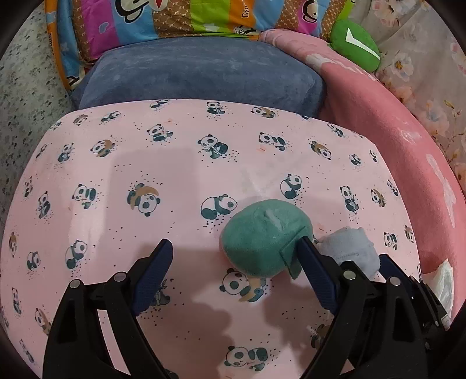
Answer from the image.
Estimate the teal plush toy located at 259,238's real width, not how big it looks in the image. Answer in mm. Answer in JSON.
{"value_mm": 53}
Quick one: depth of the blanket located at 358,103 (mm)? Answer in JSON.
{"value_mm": 379}
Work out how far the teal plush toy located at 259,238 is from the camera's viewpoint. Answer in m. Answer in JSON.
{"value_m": 0.117}
